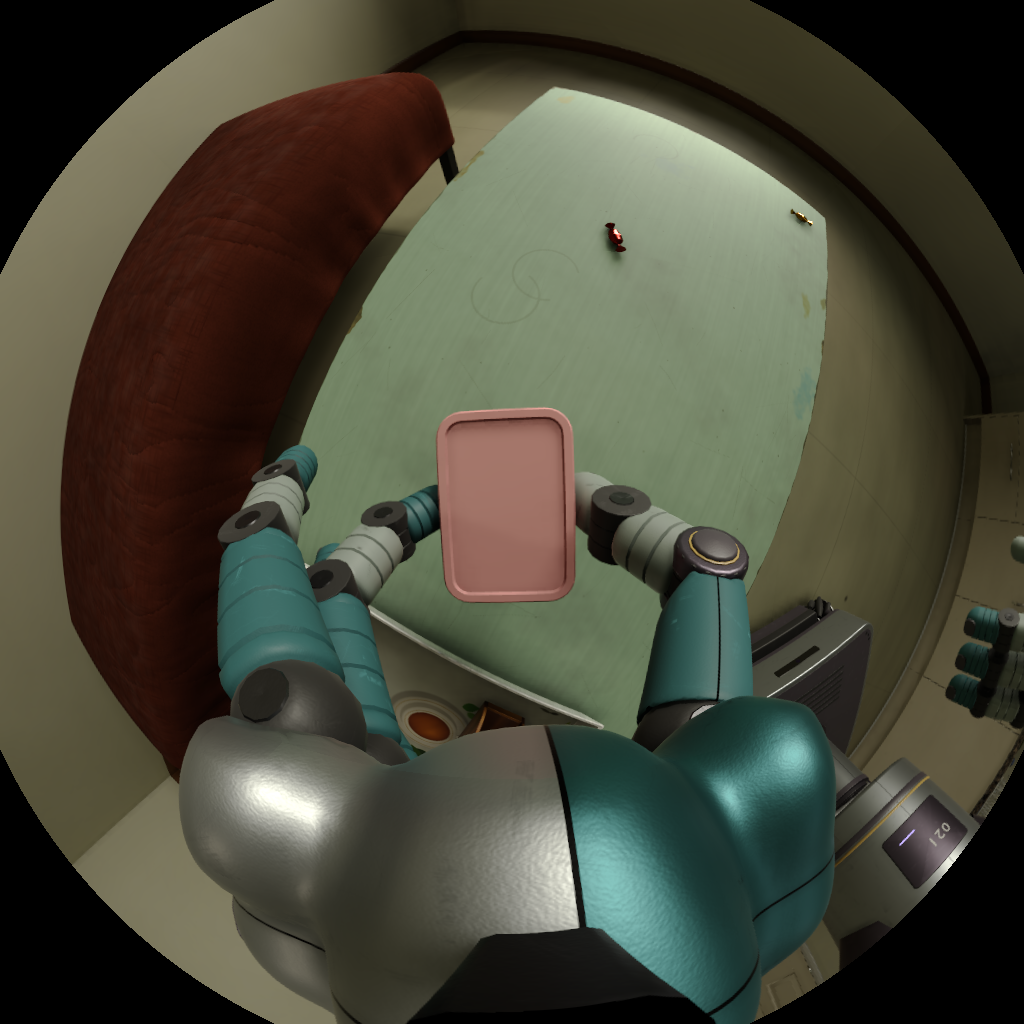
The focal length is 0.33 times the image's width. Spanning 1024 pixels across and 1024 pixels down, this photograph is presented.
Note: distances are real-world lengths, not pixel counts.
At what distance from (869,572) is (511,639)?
135.9 centimetres

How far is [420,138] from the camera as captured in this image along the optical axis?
0.393 meters

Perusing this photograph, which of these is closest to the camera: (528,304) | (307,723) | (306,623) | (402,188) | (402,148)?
(307,723)

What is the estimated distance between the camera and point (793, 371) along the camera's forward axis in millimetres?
269

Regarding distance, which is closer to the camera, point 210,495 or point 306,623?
point 306,623

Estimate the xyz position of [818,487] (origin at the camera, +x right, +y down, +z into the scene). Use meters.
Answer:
(0.903, -0.072, 0.713)

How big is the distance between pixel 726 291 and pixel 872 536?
1.177 meters

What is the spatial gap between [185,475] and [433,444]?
490mm

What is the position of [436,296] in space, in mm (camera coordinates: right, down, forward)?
(-74, -211, 282)

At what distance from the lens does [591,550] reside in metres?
0.176

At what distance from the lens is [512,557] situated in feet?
0.593

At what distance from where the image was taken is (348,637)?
0.336 feet

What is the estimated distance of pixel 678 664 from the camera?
0.085 m

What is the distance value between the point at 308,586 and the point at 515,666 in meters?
0.271

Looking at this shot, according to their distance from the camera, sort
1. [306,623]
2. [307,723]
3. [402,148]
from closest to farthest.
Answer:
[307,723] → [306,623] → [402,148]

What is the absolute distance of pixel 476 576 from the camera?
0.183 meters

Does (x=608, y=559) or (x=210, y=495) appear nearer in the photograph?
(x=608, y=559)

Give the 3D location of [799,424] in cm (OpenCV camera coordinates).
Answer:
(32.0, -9.7, 27.5)

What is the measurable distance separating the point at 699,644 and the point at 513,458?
0.408 ft

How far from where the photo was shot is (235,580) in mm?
70

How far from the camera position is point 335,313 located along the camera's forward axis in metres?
0.731

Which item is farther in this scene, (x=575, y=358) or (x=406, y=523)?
(x=575, y=358)

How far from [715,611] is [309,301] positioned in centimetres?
73.1
